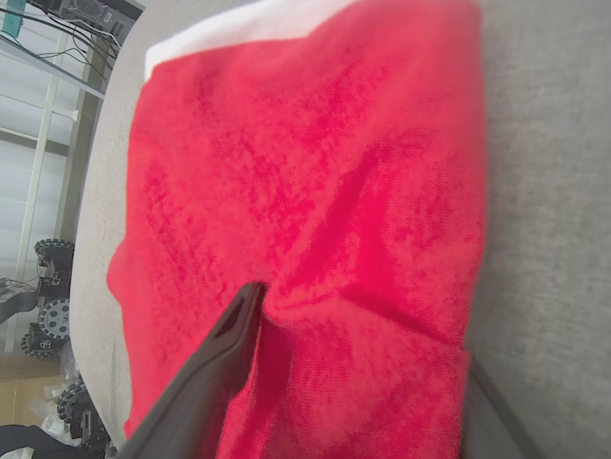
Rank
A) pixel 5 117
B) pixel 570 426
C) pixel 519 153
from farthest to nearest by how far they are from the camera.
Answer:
pixel 5 117 → pixel 519 153 → pixel 570 426

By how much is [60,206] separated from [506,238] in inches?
81.47

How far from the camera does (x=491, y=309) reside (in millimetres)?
72

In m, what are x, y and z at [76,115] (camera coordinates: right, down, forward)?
(-1.093, -0.540, 1.717)

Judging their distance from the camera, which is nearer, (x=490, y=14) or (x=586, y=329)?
(x=586, y=329)

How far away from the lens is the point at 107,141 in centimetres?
39.1

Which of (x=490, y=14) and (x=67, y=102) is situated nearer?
(x=490, y=14)

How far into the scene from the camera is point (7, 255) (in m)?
1.599

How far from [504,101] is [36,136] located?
2.101 metres

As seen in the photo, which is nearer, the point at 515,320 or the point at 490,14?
the point at 515,320

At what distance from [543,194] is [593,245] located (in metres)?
0.015

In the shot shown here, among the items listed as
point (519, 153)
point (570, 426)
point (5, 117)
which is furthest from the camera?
point (5, 117)

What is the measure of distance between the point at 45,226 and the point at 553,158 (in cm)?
207.5

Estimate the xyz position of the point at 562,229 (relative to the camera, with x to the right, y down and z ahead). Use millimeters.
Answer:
(55, 0, 69)

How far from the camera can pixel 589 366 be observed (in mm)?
60

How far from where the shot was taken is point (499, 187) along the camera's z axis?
0.080m

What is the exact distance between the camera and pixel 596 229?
0.211 feet

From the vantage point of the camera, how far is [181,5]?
0.975 ft

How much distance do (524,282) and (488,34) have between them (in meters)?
0.069

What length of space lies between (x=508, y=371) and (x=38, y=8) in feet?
4.822

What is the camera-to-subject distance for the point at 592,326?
61 mm

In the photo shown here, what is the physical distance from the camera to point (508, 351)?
0.068 m

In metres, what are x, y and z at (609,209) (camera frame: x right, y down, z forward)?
(0.061, -0.004, 0.063)
